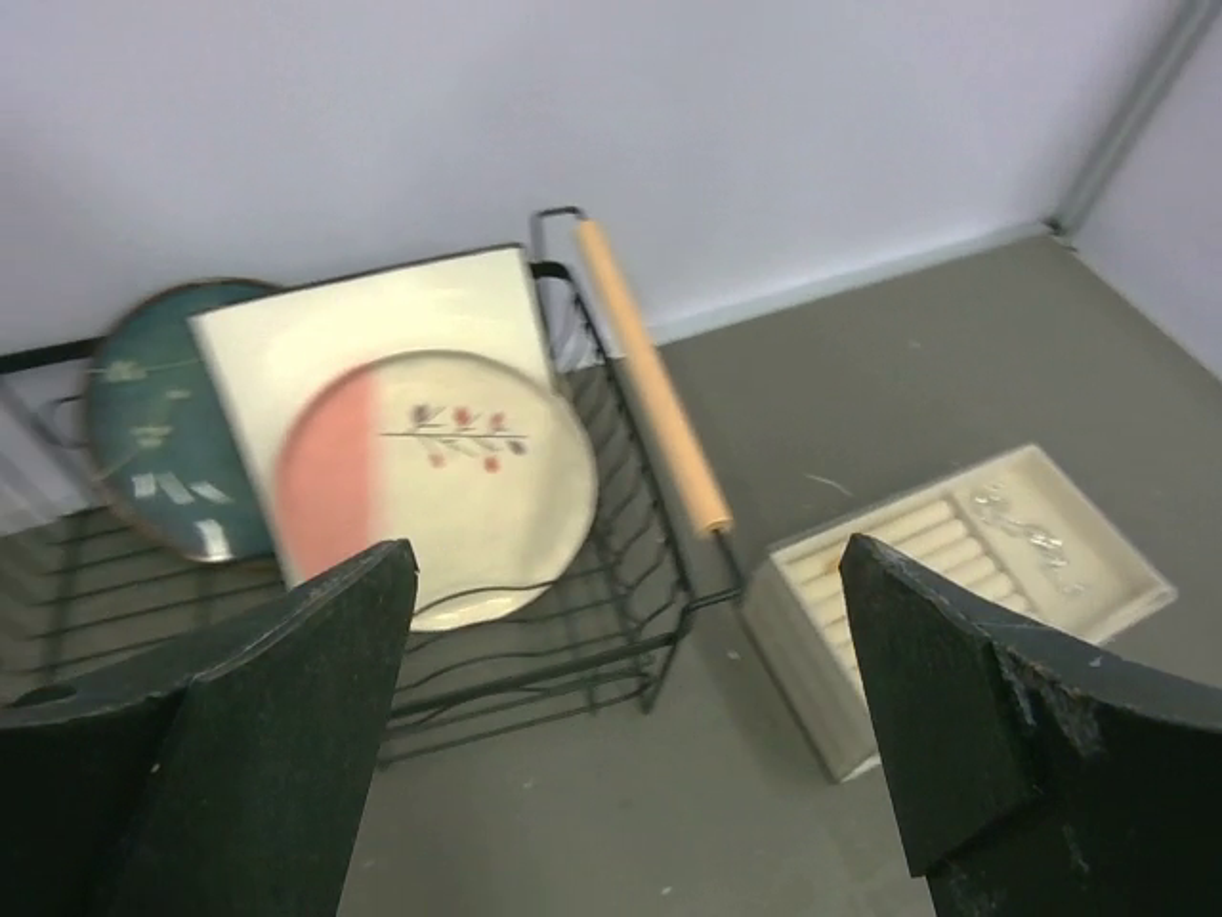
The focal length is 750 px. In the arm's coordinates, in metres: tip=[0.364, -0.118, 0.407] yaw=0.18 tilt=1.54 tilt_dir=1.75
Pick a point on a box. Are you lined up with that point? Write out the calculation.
Box: at (841, 669)
Spot straight below the gripper: (603, 888)
Error right in the picture ≈ 0.136 m
Error up in the picture ≈ 0.100 m
Picture right, in the arm's axes = (cos(yaw), sin(yaw)) = (cos(0.18), sin(0.18)) = (0.984, 0.179)
Picture up, in the arm's axes = (-sin(yaw), cos(yaw)) = (-0.179, 0.984)
Move = error right × picture right + error up × picture up = 0.136 × (0.984, 0.179) + 0.100 × (-0.179, 0.984) = (0.116, 0.123) m
New position = tip + move = (0.364, -0.118) + (0.116, 0.123) = (0.480, 0.005) m
Distance to move = √(0.116² + 0.123²) = 0.169 m
Lined up (within 0.02 m)? 0.169 ≥ 0.02, so no
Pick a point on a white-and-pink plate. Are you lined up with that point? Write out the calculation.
White-and-pink plate: at (442, 480)
Spot straight below the gripper: (603, 888)
Error right in the picture ≈ -0.116 m
Error up in the picture ≈ 0.226 m
Picture right, in the arm's axes = (cos(yaw), sin(yaw)) = (cos(0.18), sin(0.18)) = (0.984, 0.179)
Picture up, in the arm's axes = (-sin(yaw), cos(yaw)) = (-0.179, 0.984)
Move = error right × picture right + error up × picture up = -0.116 × (0.984, 0.179) + 0.226 × (-0.179, 0.984) = (-0.155, 0.202) m
New position = tip + move = (0.364, -0.118) + (-0.155, 0.202) = (0.209, 0.084) m
Distance to move = √((-0.155)² + 0.202²) = 0.255 m
Lined up (within 0.02 m)? 0.255 ≥ 0.02, so no
